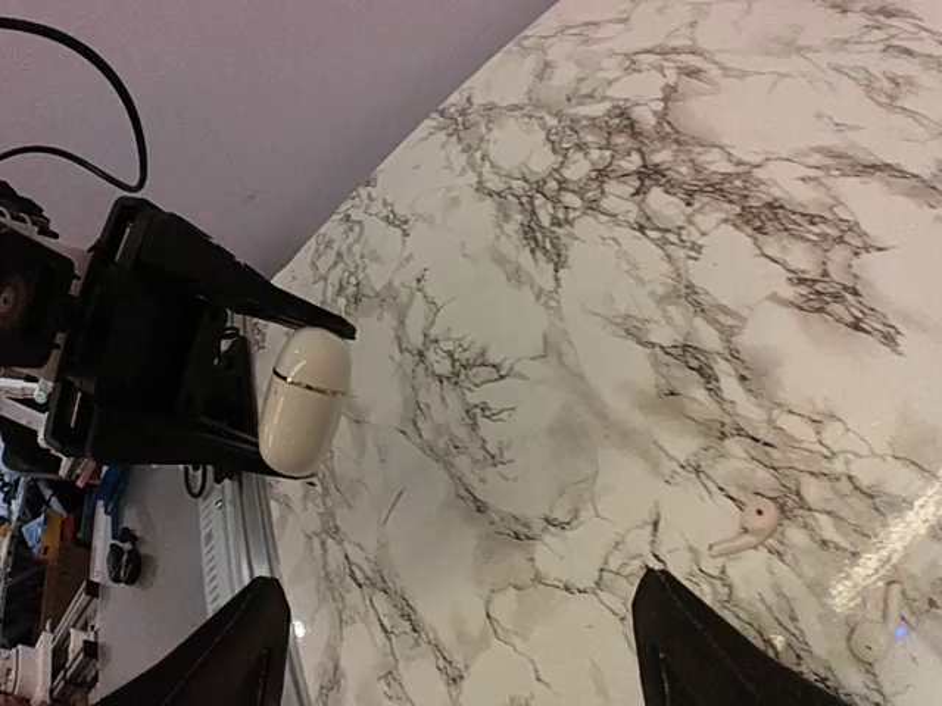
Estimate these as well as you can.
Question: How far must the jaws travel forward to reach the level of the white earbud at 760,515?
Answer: around 2.7 in

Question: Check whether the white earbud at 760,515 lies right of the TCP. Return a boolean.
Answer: true

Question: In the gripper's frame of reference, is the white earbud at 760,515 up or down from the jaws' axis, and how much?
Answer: 2.0 in down

